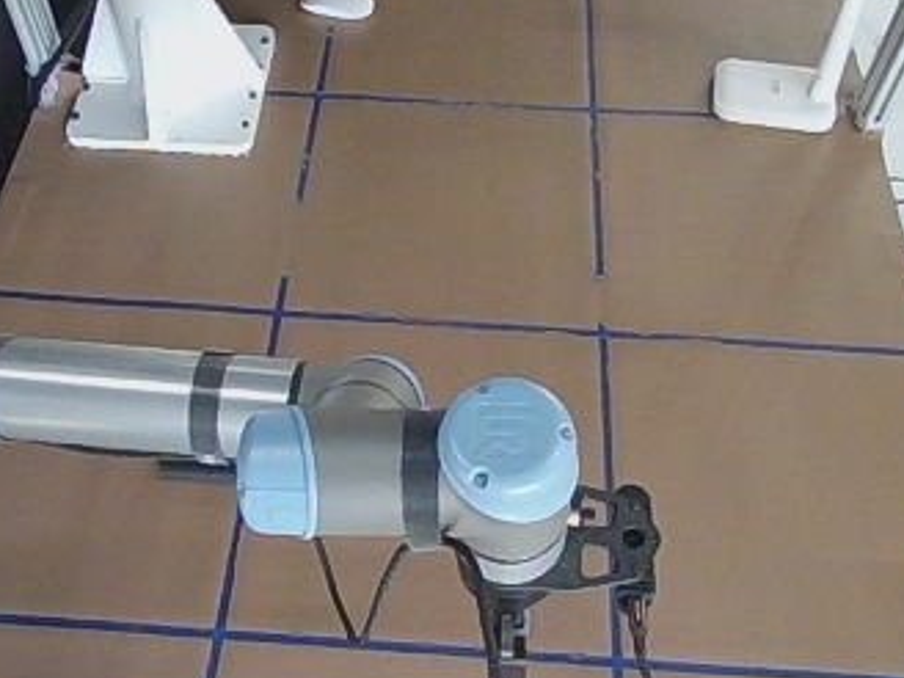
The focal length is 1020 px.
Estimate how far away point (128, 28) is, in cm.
136.5
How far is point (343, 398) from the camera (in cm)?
63.1
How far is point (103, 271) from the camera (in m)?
1.293
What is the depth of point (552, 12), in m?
1.590
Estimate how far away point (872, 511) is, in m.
1.100
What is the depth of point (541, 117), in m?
1.457
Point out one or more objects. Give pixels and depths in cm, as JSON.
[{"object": "white computer mouse", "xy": [334, 1], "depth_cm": 157.4}, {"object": "white pedestal column", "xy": [166, 67], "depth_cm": 138.1}, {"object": "white desk lamp", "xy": [753, 92], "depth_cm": 145.2}]
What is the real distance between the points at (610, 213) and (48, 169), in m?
0.766
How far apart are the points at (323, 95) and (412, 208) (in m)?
0.260
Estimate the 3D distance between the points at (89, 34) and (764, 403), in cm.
101.5
